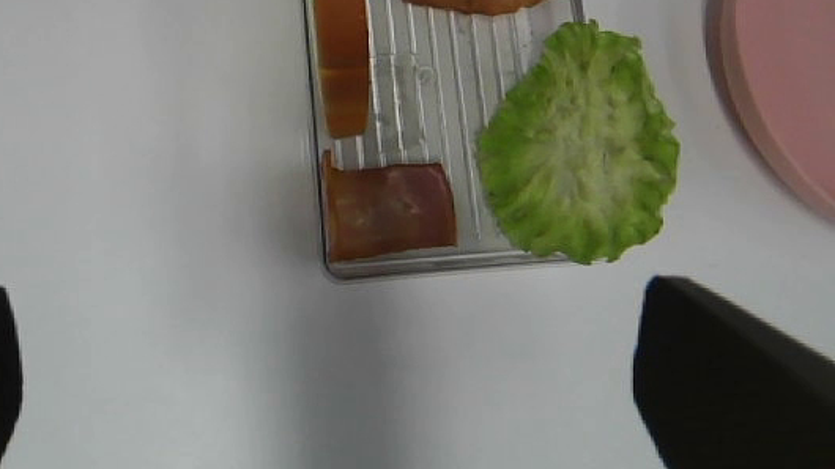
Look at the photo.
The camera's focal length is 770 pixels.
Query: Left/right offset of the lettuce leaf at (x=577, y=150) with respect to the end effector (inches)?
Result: right by 4.7 in
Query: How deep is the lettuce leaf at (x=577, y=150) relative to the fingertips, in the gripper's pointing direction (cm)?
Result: approx. 22.9 cm
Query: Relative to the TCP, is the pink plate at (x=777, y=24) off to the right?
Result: yes
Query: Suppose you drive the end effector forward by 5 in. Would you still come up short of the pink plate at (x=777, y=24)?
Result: yes
